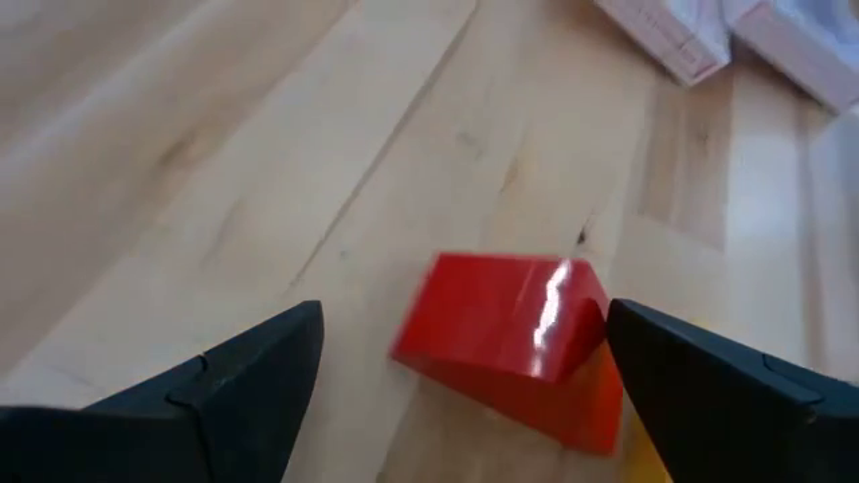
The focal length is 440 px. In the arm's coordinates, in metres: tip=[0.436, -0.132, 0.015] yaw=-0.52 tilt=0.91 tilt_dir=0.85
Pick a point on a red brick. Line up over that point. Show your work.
Red brick: at (517, 341)
Spot straight below the gripper: (472, 321)
Error right in the picture ≈ 0.008 m
Error up in the picture ≈ -0.007 m
Picture right, in the arm's axes = (cos(yaw), sin(yaw)) = (cos(-0.52), sin(-0.52)) = (0.868, -0.497)
Picture up, in the arm's axes = (-sin(yaw), cos(yaw)) = (0.497, 0.868)
Move = error right * picture right + error up * picture up = 0.008 * (0.868, -0.497) + (-0.007) * (0.497, 0.868) = (0.003, -0.010) m
Goal = tip + move = (0.436, -0.132) + (0.003, -0.010) = (0.439, -0.142) m
Length of the move = sqrt(0.003^2 + (-0.010)^2) = 0.010 m
Lined up already (within 0.02 m)? 0.010 < 0.02, so yes
